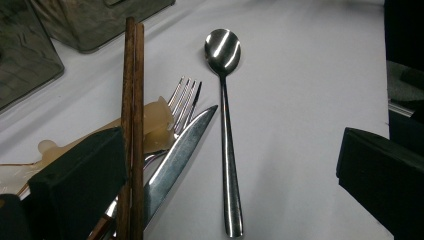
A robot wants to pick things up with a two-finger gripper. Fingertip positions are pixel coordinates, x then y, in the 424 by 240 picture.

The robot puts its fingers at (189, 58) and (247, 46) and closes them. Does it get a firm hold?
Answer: Yes

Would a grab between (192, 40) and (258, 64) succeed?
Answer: Yes

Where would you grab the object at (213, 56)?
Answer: [[191, 46], [253, 63]]

